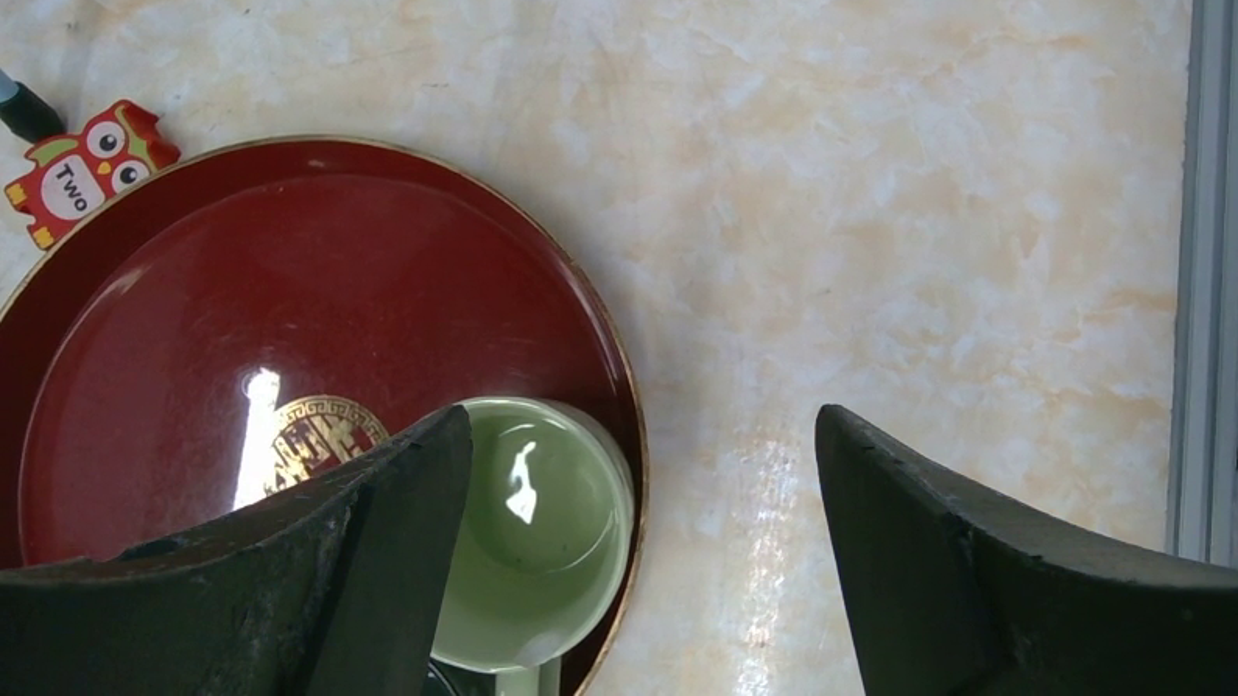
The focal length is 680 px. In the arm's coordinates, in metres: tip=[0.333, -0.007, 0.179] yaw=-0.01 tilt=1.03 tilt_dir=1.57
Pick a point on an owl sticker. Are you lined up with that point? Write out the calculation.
Owl sticker: pixel (94, 162)
Going straight down, the gripper lands at: (652, 429)
Offset right in the picture ~ -0.259 m
Offset up in the picture ~ 0.119 m
Picture right, in the arm's axes = (cos(yaw), sin(yaw)) = (cos(-0.01), sin(-0.01)) = (1.000, -0.010)
Picture up, in the arm's axes = (-sin(yaw), cos(yaw)) = (0.010, 1.000)
Move = offset right * picture right + offset up * picture up = -0.259 * (1.000, -0.010) + 0.119 * (0.010, 1.000) = (-0.258, 0.122) m
New position = tip + move = (0.333, -0.007) + (-0.258, 0.122) = (0.075, 0.115) m
Length of the move = sqrt((-0.258)**2 + 0.122**2) = 0.285 m
Lined up (within 0.02 m)? 0.285 >= 0.02, so no
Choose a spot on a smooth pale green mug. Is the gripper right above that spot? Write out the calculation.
Smooth pale green mug: pixel (538, 564)
Going straight down, the gripper lands at: (652, 429)
Offset right in the picture ~ -0.049 m
Offset up in the picture ~ -0.059 m
Picture right, in the arm's axes = (cos(yaw), sin(yaw)) = (cos(-0.01), sin(-0.01)) = (1.000, -0.010)
Picture up, in the arm's axes = (-sin(yaw), cos(yaw)) = (0.010, 1.000)
Move = offset right * picture right + offset up * picture up = -0.049 * (1.000, -0.010) + (-0.059) * (0.010, 1.000) = (-0.050, -0.059) m
New position = tip + move = (0.333, -0.007) + (-0.050, -0.059) = (0.283, -0.066) m
Length of the move = sqrt((-0.050)**2 + (-0.059)**2) = 0.077 m
Lined up (within 0.02 m)? 0.077 >= 0.02, so no
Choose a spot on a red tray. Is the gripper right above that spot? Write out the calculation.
Red tray: pixel (309, 260)
Going straight down, the gripper lands at: (652, 429)
Offset right in the picture ~ -0.163 m
Offset up in the picture ~ 0.077 m
Picture right, in the arm's axes = (cos(yaw), sin(yaw)) = (cos(-0.01), sin(-0.01)) = (1.000, -0.010)
Picture up, in the arm's axes = (-sin(yaw), cos(yaw)) = (0.010, 1.000)
Move = offset right * picture right + offset up * picture up = -0.163 * (1.000, -0.010) + 0.077 * (0.010, 1.000) = (-0.162, 0.079) m
New position = tip + move = (0.333, -0.007) + (-0.162, 0.079) = (0.171, 0.072) m
Length of the move = sqrt((-0.162)**2 + 0.079**2) = 0.180 m
Lined up (within 0.02 m)? 0.180 >= 0.02, so no
